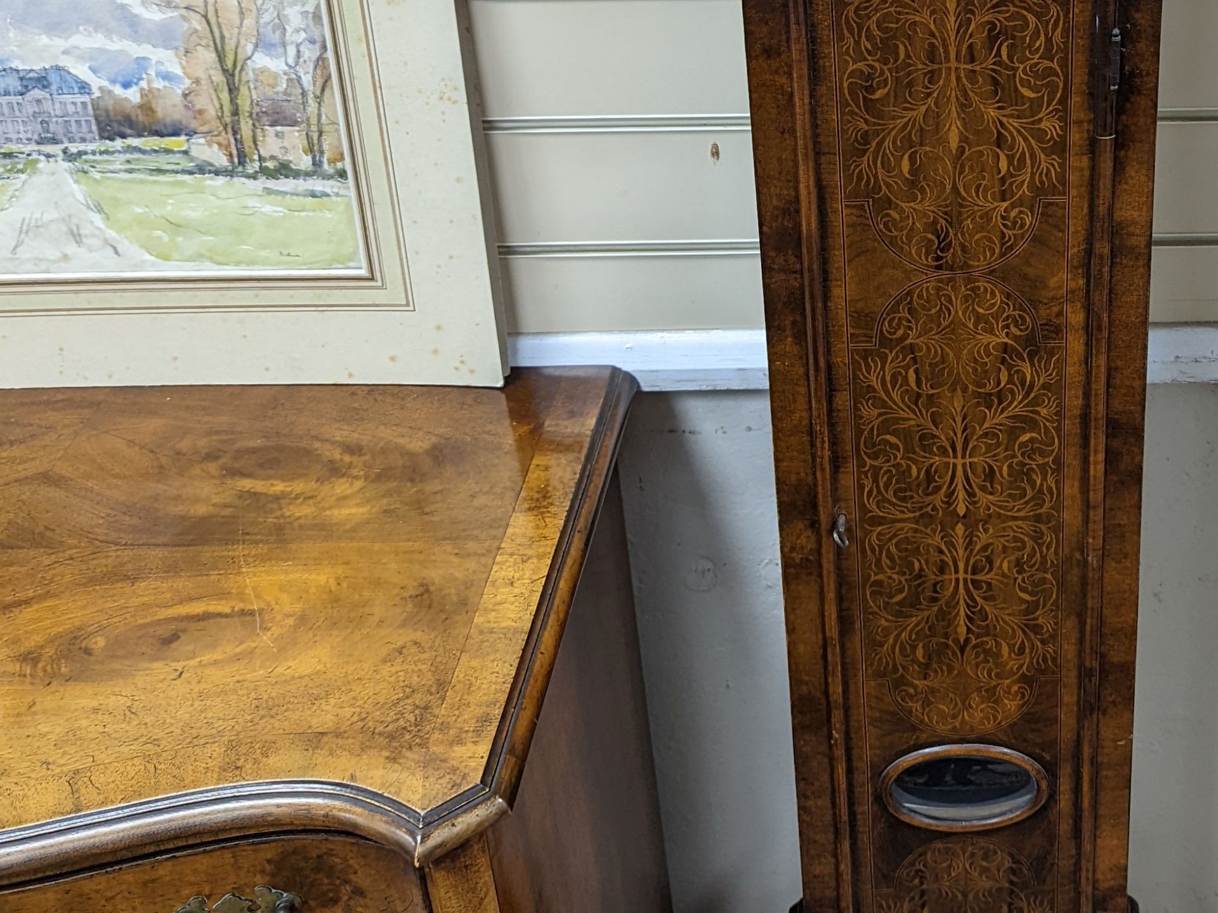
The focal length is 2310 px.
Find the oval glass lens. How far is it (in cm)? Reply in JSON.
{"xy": [965, 791], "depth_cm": 170.6}
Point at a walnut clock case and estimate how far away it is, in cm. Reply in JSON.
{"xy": [955, 66], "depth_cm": 146.9}
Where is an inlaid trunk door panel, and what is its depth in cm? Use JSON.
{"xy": [965, 455], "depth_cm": 157.8}
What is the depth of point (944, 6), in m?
1.46
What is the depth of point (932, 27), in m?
1.46
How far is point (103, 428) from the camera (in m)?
1.80
